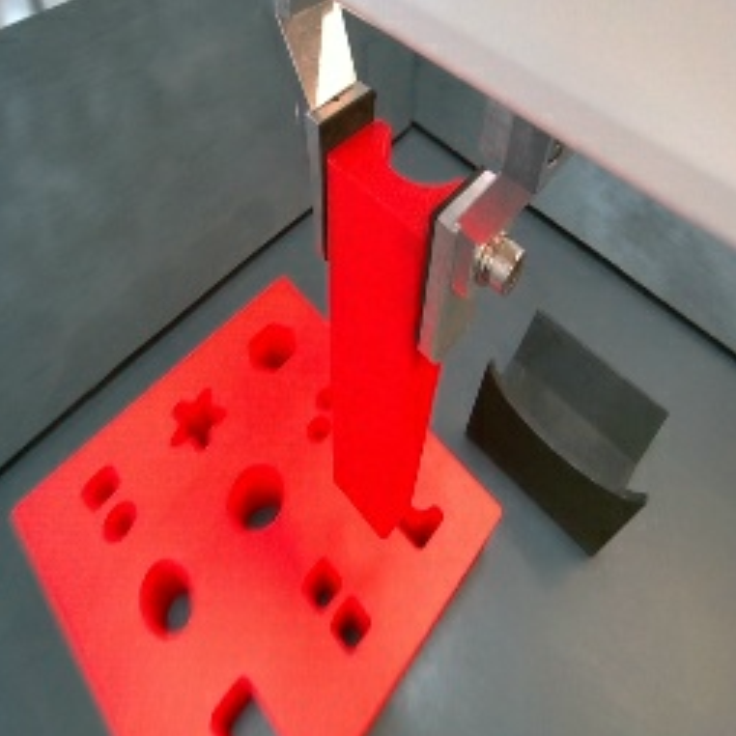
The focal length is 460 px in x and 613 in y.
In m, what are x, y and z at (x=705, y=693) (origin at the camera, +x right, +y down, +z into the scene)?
(0.224, 0.162, 0.303)

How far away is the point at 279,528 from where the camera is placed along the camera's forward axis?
286 mm

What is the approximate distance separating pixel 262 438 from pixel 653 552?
0.299 m

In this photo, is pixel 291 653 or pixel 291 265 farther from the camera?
pixel 291 265

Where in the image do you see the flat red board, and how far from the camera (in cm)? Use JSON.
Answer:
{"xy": [201, 534], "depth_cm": 28.1}

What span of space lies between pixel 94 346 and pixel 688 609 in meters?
0.483

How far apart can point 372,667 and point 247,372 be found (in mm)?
177

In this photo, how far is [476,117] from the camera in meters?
0.518

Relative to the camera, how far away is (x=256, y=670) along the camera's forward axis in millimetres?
249

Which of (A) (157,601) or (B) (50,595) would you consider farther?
(A) (157,601)

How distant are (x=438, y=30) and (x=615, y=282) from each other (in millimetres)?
473

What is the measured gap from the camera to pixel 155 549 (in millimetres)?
275

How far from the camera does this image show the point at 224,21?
1.402 ft

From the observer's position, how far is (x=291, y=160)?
47.4cm

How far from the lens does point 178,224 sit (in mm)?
410

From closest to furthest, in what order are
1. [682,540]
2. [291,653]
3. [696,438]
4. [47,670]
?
1. [291,653]
2. [47,670]
3. [682,540]
4. [696,438]

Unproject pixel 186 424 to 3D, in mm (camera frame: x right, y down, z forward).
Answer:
(-134, 31, 332)

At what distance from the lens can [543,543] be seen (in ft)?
1.123
